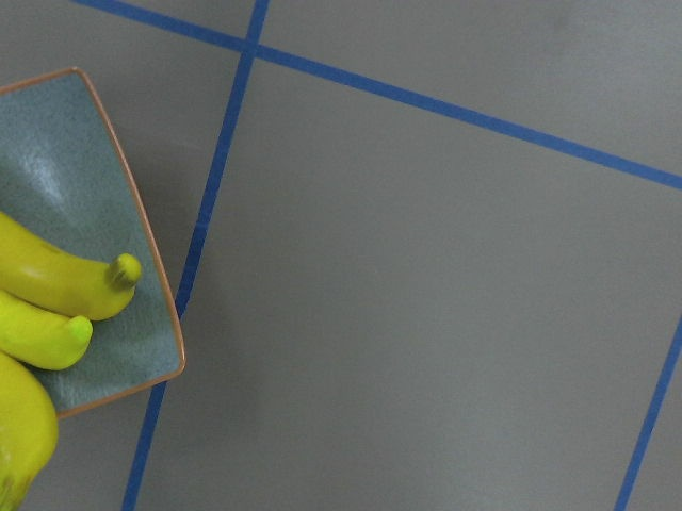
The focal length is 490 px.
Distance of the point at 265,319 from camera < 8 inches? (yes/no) No.
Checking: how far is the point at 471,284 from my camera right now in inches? 15.7
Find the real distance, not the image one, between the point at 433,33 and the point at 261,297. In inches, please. 9.6
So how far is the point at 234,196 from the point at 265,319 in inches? 3.9
